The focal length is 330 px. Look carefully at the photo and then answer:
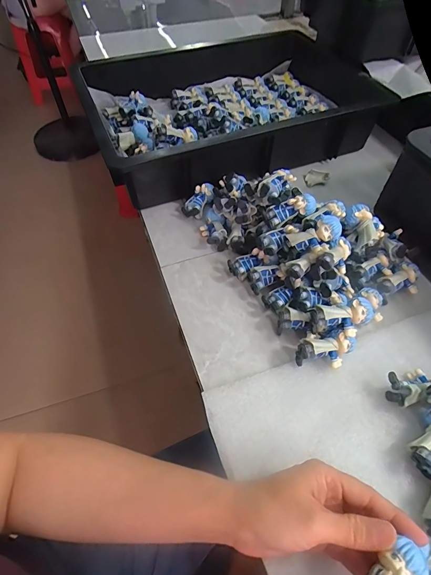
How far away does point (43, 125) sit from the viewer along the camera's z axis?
6.807 ft

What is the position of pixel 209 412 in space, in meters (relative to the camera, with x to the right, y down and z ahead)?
(-0.005, 0.118, 0.316)

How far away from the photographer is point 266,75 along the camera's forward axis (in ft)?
2.277

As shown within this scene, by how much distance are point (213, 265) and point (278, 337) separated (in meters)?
0.129

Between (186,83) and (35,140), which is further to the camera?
(35,140)

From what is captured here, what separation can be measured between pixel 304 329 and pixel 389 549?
0.191 m

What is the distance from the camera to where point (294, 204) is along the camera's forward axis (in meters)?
0.384

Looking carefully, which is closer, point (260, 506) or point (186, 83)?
point (260, 506)

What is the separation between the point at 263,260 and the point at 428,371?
8.27 inches

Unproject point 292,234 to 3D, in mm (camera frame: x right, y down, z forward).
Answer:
(87, -60, 376)

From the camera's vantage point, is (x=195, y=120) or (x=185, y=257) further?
(x=195, y=120)

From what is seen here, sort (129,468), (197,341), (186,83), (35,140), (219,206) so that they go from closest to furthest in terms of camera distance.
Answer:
(129,468) < (197,341) < (219,206) < (186,83) < (35,140)

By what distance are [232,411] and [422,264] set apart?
30.1 cm

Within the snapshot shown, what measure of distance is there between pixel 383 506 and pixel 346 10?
0.715 metres

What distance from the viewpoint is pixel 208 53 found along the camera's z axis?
67.2cm

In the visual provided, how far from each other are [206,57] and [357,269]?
0.548 metres

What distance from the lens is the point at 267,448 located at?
30.3 centimetres

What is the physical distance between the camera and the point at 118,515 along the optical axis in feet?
0.847

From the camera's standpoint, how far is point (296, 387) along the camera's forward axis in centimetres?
33.6

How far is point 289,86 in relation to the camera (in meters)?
0.674

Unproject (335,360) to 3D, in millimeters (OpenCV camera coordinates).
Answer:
(121, 74, 338)

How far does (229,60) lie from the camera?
68.5 centimetres

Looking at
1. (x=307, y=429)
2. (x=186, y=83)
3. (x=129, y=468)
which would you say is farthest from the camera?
(x=186, y=83)
